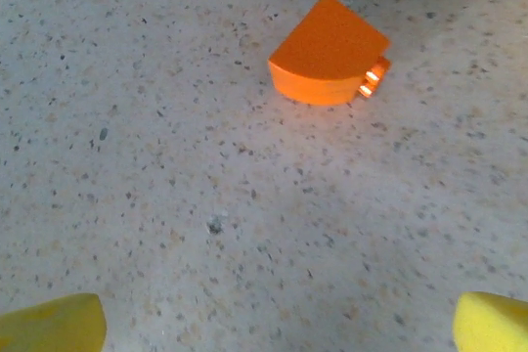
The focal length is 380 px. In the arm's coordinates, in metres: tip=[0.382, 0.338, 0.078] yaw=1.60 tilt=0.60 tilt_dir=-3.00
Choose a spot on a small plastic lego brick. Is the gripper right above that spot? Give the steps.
Small plastic lego brick: pixel (329, 64)
Spot straight below the gripper: (289, 276)
Error right in the image ≈ 0.016 m
Error up in the image ≈ 0.075 m
Image right, in the arm's axes = (cos(yaw), sin(yaw)) = (cos(1.60), sin(1.60)) = (-0.029, 1.000)
Image up, in the arm's axes = (-sin(yaw), cos(yaw)) = (-1.000, -0.029)
Move = error right * image right + error up * image up = 0.016 * (-0.029, 1.000) + 0.075 * (-1.000, -0.029) = (-0.075, 0.014) m
New position = tip + move = (0.382, 0.338) + (-0.075, 0.014) = (0.307, 0.352) m
Length of the move = sqrt((-0.075)^2 + 0.014^2) = 0.076 m
Lined up (within 0.02 m)? 0.076 >= 0.02, so no
